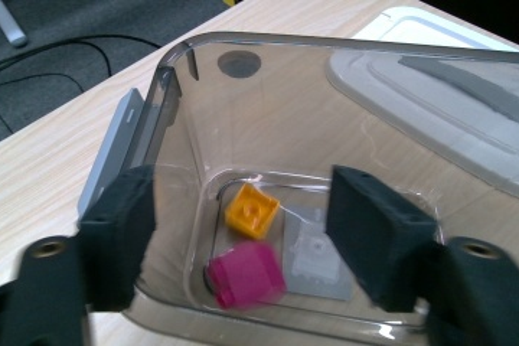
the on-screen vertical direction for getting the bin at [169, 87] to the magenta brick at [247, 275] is down
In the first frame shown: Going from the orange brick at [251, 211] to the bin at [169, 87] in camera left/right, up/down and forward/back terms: 54 mm to the left, 78 mm up and 64 mm back.
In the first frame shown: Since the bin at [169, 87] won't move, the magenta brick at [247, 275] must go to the left in the image to meet it.
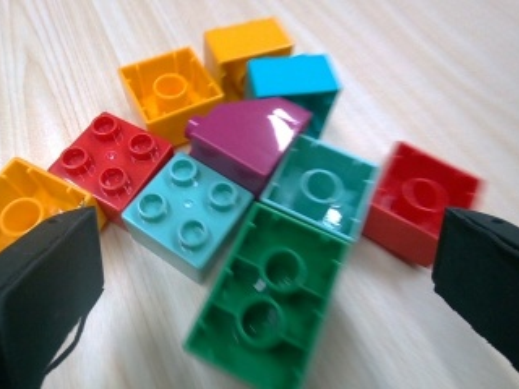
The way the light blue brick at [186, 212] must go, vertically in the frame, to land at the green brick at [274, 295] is down.
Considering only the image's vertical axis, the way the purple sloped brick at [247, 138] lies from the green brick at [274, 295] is up.
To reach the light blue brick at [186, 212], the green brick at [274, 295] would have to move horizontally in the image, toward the left.
